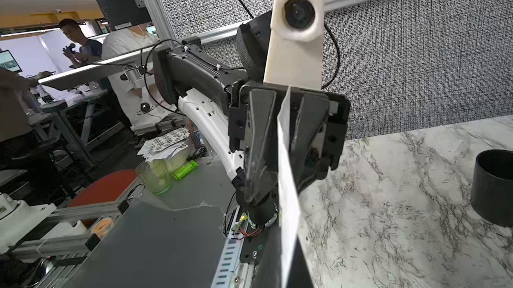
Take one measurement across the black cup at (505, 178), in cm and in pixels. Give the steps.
Real span ≈ 12.8 cm
Edge pixels: (496, 224), (511, 151)
Apparent span = √((511 − 496)² + (224 − 151)²) = 75 px
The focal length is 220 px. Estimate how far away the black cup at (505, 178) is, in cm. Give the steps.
Distance = focal length × real span ÷ apparent span = 220 × 12.8 ÷ 75 = 37.5 cm
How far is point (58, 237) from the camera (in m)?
0.635
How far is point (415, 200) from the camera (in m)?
0.492
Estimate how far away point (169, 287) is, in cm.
45.8
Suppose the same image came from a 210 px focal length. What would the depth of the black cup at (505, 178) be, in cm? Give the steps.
Distance = focal length × real span ÷ apparent span = 210 × 12.8 ÷ 75 = 35.8 cm
